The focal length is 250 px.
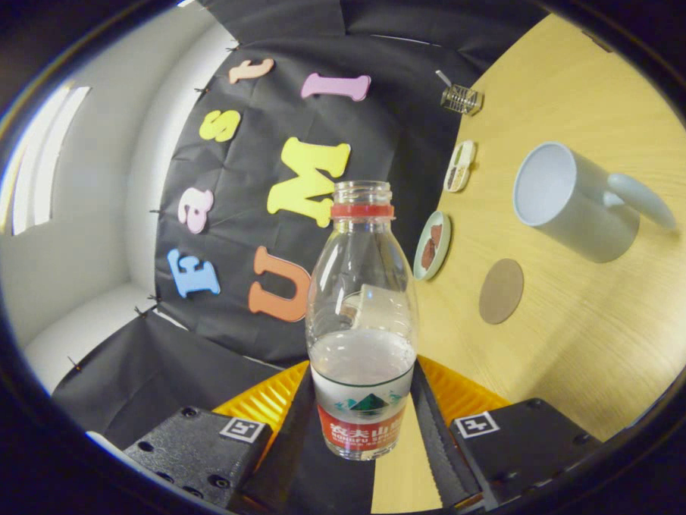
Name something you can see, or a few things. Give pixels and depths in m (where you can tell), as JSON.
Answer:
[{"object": "small dish", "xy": [432, 245]}, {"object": "white cup", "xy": [575, 204]}, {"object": "wooden table", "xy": [594, 344]}, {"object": "round brown coaster", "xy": [501, 290], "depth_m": 0.318}, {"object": "clear plastic bottle", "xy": [363, 321]}, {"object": "small wire holder", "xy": [458, 98]}]

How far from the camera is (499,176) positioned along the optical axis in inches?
16.45

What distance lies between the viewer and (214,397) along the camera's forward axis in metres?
0.79

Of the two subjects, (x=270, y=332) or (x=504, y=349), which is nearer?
(x=504, y=349)

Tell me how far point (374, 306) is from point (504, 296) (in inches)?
12.12

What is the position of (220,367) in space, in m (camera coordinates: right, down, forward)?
(-0.566, 0.565, 0.928)

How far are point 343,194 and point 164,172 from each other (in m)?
1.56

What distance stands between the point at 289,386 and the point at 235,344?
122.8 centimetres

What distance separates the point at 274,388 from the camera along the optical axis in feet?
0.33

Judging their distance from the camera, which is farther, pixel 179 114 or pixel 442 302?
pixel 179 114

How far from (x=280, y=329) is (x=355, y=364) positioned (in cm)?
102.9

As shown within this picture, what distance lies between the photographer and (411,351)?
0.343ft

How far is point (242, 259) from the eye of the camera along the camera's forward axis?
1.03 m

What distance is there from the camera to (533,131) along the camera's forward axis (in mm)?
288

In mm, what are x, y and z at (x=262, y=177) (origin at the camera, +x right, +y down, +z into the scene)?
(-338, -384, 950)

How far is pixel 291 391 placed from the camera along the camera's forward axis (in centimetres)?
9.8

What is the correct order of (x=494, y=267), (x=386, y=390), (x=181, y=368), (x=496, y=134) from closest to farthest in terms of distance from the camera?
(x=386, y=390) < (x=494, y=267) < (x=496, y=134) < (x=181, y=368)

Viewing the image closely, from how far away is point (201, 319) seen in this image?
1.16m
